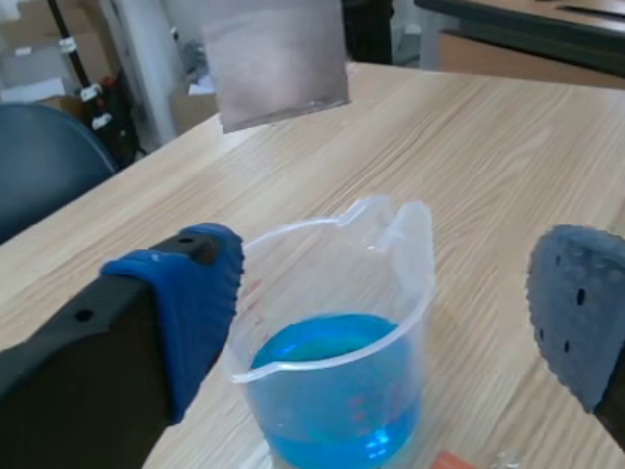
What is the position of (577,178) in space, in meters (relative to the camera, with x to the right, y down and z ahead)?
(0.190, -0.040, 0.436)

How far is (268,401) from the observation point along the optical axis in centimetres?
23.1

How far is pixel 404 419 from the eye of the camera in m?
0.254

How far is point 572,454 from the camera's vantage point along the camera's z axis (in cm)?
25.7

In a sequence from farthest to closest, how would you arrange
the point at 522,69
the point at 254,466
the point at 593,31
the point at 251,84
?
1. the point at 522,69
2. the point at 593,31
3. the point at 254,466
4. the point at 251,84

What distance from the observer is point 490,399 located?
288mm

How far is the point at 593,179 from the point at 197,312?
1.280ft

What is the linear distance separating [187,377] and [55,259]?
38.5 centimetres

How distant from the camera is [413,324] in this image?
0.233 m

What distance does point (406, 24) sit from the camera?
96.63 inches

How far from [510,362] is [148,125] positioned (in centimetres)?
237.7

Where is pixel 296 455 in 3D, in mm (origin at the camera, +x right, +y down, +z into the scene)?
(-7, 94, 257)

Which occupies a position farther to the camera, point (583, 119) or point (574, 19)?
point (574, 19)

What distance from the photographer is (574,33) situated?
644mm

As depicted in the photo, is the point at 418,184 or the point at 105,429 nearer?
the point at 105,429

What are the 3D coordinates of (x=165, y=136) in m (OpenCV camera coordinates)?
(-0.566, -0.379, 2.407)

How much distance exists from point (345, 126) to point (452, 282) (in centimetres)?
24.6

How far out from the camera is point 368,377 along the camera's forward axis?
224 mm

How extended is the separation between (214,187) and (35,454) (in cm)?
44.2

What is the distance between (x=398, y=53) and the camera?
2.433m

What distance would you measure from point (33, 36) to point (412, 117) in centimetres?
217.3

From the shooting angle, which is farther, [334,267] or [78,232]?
[78,232]

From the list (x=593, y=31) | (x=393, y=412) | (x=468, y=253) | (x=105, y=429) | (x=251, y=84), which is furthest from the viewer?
(x=593, y=31)
